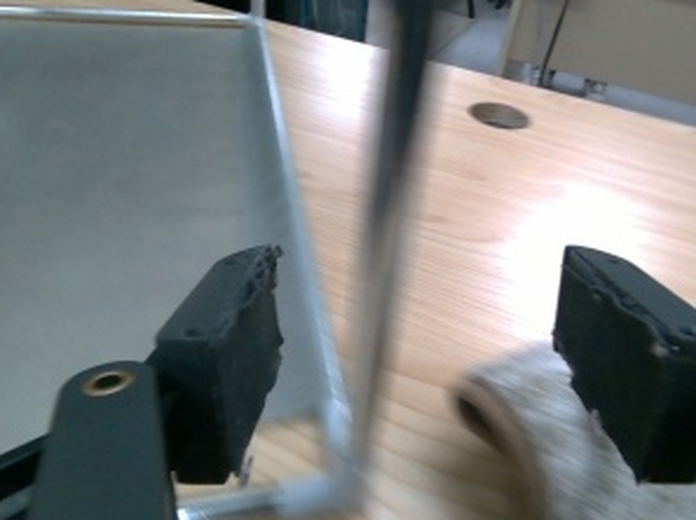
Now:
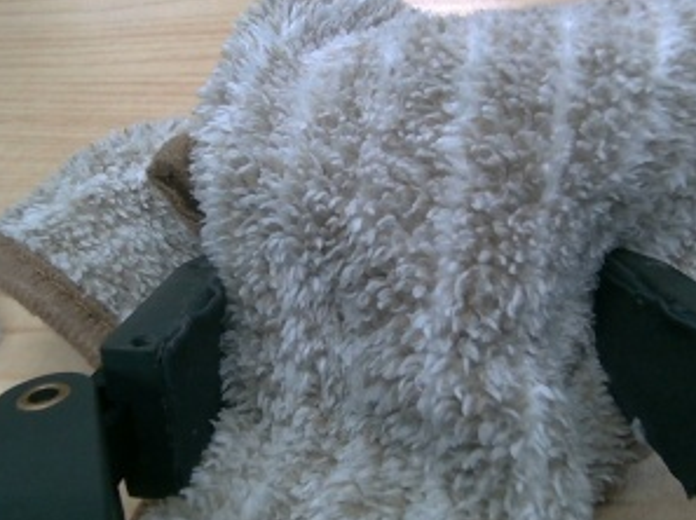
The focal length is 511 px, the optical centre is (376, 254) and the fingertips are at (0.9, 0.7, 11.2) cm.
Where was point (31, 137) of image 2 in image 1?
[424, 314]
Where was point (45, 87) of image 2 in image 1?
[431, 287]
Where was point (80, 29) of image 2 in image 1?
[449, 256]
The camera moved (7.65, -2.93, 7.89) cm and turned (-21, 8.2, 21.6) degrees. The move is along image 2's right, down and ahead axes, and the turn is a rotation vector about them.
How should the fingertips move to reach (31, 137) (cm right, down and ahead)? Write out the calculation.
Same point in image 1: (424, 314)
Lens distortion: small
Corrected for the turn = (424, 314) rotated by (21, -8.2, -21.6) degrees = (335, 119)
Parallax in x = 335 - 31 = 304 px
Pixels from centre = 335 - 376 = -41 px
Depth = (focal length * move right - pixels from centre * move ahead) / parallax = (511 * 7.65 - (-41) * 7.89) / 304 = (3909.15 - (-323.49)) / 304 = 4232.64 / 304 = 13.9 cm
Right of the camera = (x - centre x) * depth / focal length = (31 - 376) * 13.9 / 511 = -9.4 cm
Down from the camera = (y - centre y) * depth / focal length = (137 - 254) * 13.9 / 511 = -3.2 cm
Offset = (right, down, depth) - fingertips = (-9.4, -3.2, 13.9) - (0.9, 0.7, 11.2) = (-10.3, -3.9, 2.7) cm
Between the fingers? no
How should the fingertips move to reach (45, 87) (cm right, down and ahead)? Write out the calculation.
Same point in image 1: (431, 287)
Lens distortion: small
Corrected for the turn = (431, 287) rotated by (21, -8.2, -21.6) degrees = (332, 89)
Parallax in x = 332 - 45 = 287 px
Pixels from centre = 332 - 376 = -44 px
Depth = (focal length * move right - pixels from centre * move ahead) / parallax = (511 * 7.65 - (-44) * 7.89) / 287 = (3909.15 - (-347.16)) / 287 = 4256.31 / 287 = 14.8 cm
Right of the camera = (x - centre x) * depth / focal length = (45 - 376) * 14.8 / 511 = -9.6 cm
Down from the camera = (y - centre y) * depth / focal length = (87 - 254) * 14.8 / 511 = -4.8 cm
Offset = (right, down, depth) - fingertips = (-9.6, -4.8, 14.8) - (0.9, 0.7, 11.2) = (-10.5, -5.5, 3.6) cm
Between the fingers? no
